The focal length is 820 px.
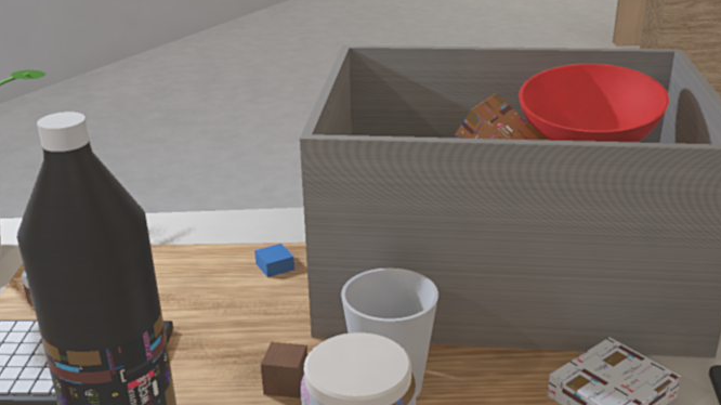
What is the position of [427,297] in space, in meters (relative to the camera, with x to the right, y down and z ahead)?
(0.060, 0.086, 0.744)

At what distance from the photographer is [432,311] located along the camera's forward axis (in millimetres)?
707

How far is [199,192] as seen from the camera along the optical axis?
2.598 metres

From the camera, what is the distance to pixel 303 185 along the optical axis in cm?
76.2

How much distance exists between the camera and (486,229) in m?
0.761

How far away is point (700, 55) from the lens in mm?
2639

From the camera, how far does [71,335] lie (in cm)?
56.8

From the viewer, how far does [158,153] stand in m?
2.887

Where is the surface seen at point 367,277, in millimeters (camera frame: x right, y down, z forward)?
(6, 70, 756)

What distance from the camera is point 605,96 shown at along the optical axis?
0.921m

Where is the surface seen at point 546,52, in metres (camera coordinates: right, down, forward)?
(0.219, -0.177, 0.974)

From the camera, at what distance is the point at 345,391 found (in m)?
0.576
